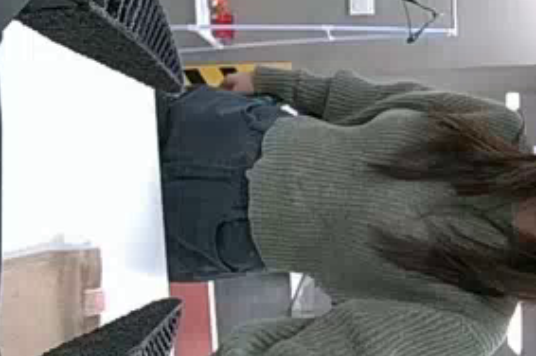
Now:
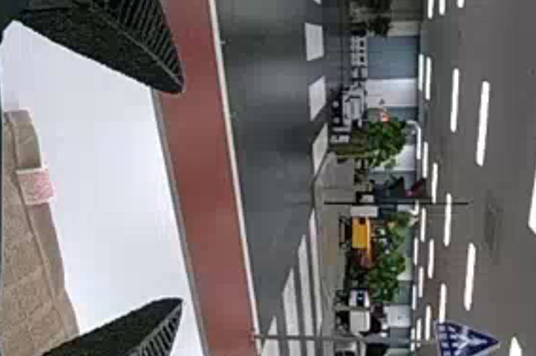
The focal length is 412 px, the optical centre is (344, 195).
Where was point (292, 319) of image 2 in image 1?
out of view
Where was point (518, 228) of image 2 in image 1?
[499, 348]
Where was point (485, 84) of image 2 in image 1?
hidden
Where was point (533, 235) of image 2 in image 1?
[514, 355]
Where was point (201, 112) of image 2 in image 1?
hidden
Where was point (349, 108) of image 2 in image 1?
hidden
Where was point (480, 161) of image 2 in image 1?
hidden
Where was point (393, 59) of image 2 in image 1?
hidden
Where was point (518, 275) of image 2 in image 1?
out of view
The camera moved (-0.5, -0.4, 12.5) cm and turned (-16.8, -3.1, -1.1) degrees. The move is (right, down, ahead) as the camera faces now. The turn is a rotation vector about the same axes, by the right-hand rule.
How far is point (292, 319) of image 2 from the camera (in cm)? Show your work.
In image 1: out of view, so can't triangulate
Depth by eye ~ 506.5 cm
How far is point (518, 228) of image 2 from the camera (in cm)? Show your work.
In image 1: (499, 348)
Lens distortion: small
Without the rotation = (499, 348) rotated by (16.8, 3.1, 1.1) degrees = (513, 225)
Parallax in x = 513 - 518 = -5 px, too small to triangulate
Depth by eye ~ 473.5 cm
